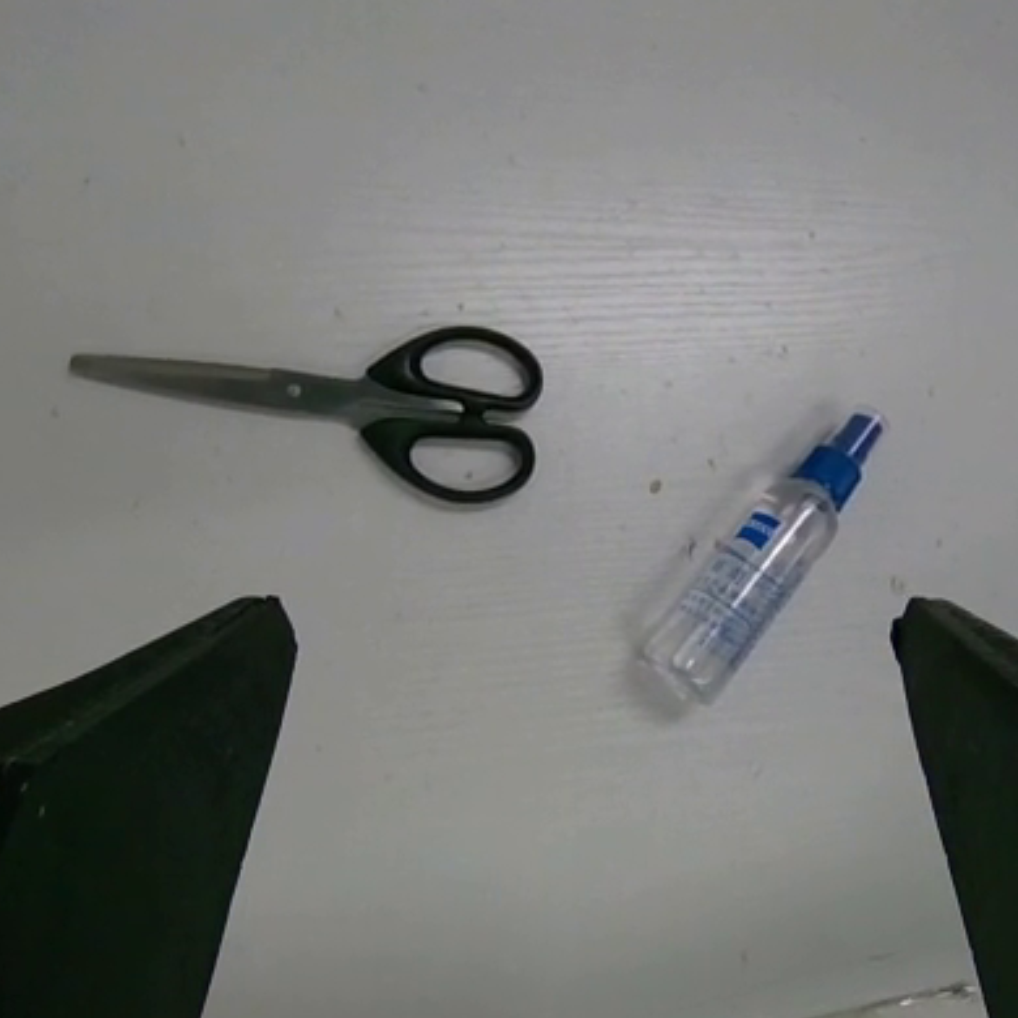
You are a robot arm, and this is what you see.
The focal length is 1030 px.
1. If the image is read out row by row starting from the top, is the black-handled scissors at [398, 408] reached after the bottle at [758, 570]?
no
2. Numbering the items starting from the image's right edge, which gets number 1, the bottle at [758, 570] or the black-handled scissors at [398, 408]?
the bottle
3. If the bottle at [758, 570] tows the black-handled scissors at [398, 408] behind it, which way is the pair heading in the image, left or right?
right
